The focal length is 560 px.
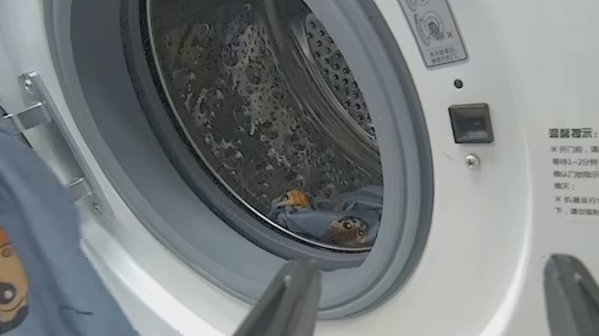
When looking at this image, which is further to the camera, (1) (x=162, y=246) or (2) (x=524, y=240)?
(1) (x=162, y=246)

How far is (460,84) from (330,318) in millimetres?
254

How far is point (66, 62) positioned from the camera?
502 millimetres

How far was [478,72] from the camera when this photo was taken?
0.282 meters

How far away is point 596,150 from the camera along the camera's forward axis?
24.2cm

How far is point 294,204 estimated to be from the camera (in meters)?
0.580

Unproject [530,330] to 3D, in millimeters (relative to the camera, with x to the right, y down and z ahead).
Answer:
(137, 99, 316)

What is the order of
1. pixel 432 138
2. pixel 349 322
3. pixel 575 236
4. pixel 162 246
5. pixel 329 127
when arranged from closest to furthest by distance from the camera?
1. pixel 575 236
2. pixel 432 138
3. pixel 349 322
4. pixel 162 246
5. pixel 329 127

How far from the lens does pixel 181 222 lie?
0.554 metres

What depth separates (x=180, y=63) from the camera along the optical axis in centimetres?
60.9

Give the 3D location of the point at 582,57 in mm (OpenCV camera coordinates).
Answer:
(122, -49, 228)

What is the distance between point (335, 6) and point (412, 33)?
0.045m

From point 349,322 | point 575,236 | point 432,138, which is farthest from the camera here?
point 349,322

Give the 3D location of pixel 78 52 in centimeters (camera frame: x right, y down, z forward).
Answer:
(-17.1, -9.1, 49.6)

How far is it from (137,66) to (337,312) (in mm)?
285

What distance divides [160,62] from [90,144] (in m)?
0.101

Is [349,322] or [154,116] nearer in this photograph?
[349,322]

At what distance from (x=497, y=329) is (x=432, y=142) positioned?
0.129 metres

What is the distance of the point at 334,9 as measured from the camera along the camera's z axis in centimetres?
31.4

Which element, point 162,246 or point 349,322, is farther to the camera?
point 162,246

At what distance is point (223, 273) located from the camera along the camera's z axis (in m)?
0.539

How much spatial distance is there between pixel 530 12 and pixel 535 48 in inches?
0.65

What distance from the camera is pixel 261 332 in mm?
90
